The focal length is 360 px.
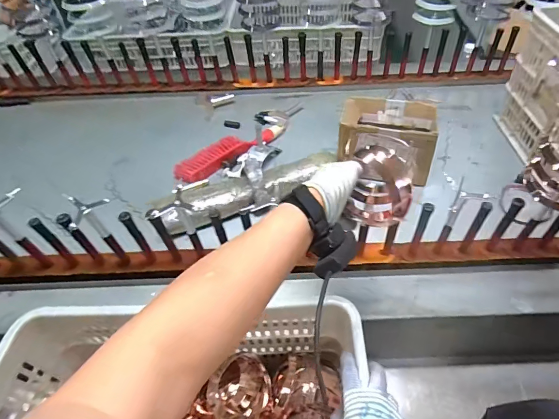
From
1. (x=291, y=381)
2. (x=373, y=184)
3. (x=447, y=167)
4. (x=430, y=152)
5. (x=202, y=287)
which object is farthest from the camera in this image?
(x=447, y=167)

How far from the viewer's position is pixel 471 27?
96.2 cm

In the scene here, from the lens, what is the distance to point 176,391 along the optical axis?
0.247 metres

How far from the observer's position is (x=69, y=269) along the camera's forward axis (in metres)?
0.751

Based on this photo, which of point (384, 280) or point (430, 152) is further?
point (430, 152)

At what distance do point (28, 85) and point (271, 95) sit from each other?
2.640ft

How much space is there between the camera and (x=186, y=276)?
0.304 meters

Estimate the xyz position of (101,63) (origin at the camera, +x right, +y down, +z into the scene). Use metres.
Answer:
(-0.509, -0.423, 1.098)

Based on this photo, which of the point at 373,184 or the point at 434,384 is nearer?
the point at 373,184

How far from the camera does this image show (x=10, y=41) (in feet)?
3.807

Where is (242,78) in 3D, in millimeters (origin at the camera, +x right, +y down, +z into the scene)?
(-108, -398, 1119)

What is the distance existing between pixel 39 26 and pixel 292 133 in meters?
0.801

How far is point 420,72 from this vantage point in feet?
3.470

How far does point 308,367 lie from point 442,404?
27.3cm

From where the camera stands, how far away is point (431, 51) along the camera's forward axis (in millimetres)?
1007

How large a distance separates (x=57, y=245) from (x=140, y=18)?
76.0 cm

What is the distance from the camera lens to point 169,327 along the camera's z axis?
26.5 cm

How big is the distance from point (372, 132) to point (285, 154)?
279 mm

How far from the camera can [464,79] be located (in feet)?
3.395

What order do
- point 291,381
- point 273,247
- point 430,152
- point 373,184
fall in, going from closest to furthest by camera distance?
1. point 273,247
2. point 373,184
3. point 291,381
4. point 430,152

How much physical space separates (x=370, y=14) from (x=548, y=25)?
0.429 m

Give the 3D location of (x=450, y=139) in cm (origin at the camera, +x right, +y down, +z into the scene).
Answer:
(44.6, -18.2, 91.3)
